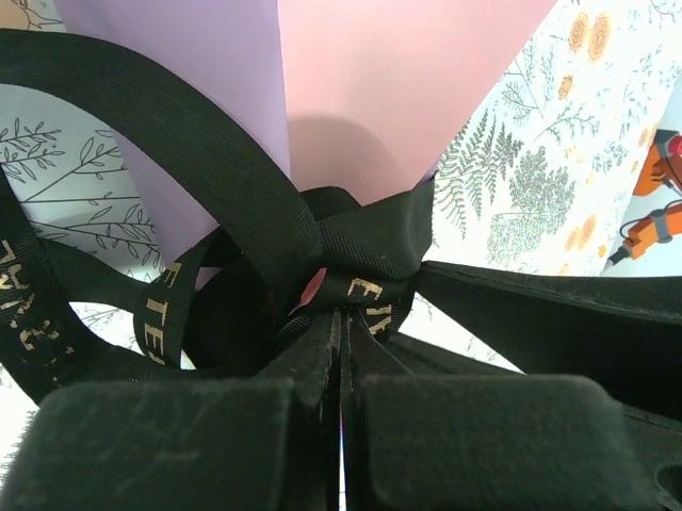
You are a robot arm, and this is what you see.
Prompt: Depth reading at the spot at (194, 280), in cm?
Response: 11.9

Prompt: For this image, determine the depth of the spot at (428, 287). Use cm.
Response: 14.7

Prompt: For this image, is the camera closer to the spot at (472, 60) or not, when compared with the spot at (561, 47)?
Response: yes

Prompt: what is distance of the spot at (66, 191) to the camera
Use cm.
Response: 13.7

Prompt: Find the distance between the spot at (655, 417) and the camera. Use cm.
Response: 10.0

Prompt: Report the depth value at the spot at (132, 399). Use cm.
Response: 3.3

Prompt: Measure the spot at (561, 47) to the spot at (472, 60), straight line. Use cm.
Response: 25.1

